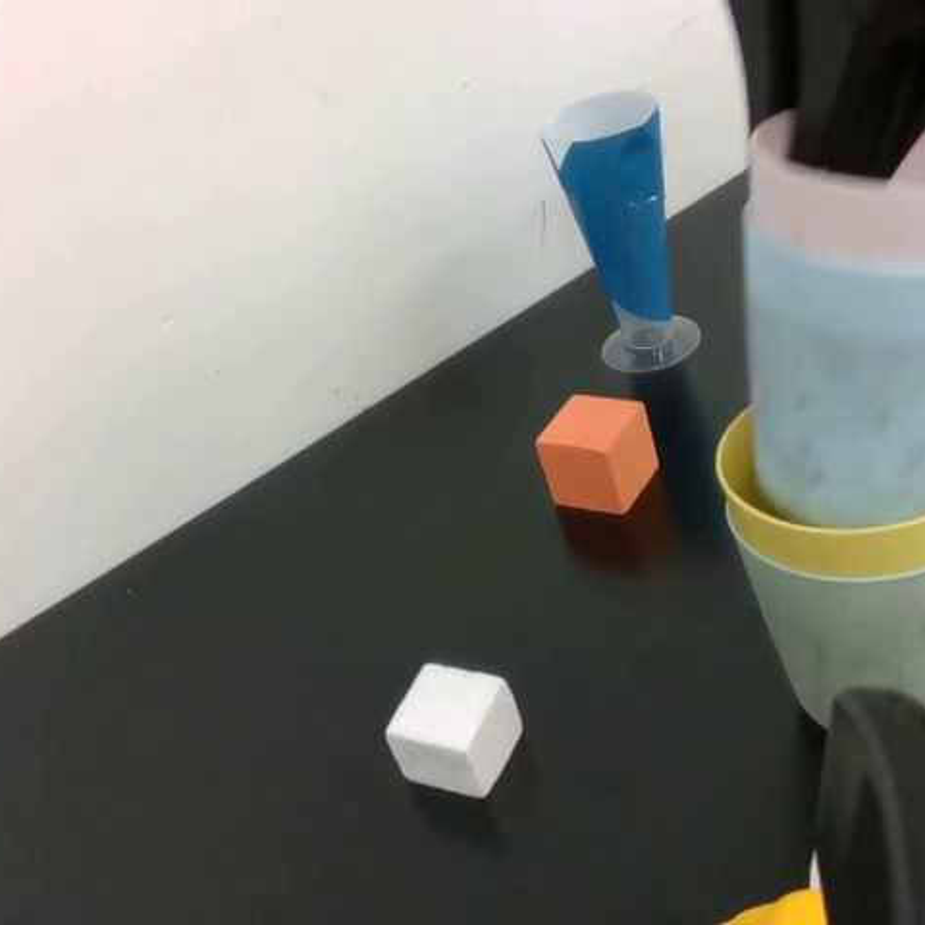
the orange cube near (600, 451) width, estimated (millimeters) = 54
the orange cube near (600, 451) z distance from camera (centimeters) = 48.0
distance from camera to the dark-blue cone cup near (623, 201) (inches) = 21.1
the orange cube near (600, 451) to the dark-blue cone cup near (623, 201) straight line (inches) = 5.1
